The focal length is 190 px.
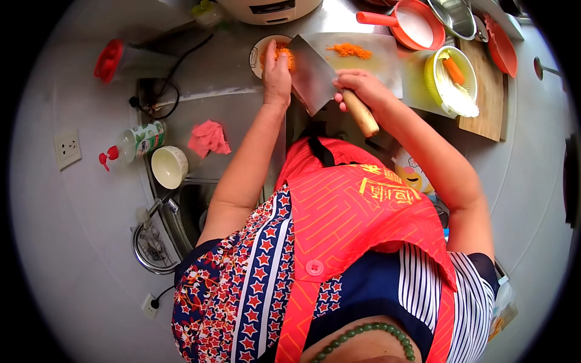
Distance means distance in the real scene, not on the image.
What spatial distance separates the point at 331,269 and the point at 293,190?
0.108 metres

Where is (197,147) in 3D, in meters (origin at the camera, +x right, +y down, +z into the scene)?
(-0.302, -0.102, 0.516)

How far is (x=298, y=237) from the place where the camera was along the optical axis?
7.09 inches

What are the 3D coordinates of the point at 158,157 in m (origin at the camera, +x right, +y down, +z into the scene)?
(-0.463, -0.081, 0.504)

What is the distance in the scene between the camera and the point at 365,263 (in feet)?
0.553

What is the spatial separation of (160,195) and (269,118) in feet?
1.832

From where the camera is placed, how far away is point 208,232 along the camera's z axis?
0.251 m

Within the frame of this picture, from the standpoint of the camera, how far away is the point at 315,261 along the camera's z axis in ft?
0.528

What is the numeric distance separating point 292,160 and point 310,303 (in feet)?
1.418

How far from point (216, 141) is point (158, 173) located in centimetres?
26.0

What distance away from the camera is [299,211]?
20.5 cm

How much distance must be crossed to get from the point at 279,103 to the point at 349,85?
12.4 centimetres

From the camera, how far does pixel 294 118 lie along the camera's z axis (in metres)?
1.216

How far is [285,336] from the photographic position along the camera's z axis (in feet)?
0.357

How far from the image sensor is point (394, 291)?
13.8cm

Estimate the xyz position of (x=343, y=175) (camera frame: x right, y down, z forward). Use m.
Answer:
(0.065, -0.007, 0.247)

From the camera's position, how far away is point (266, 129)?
0.313 metres
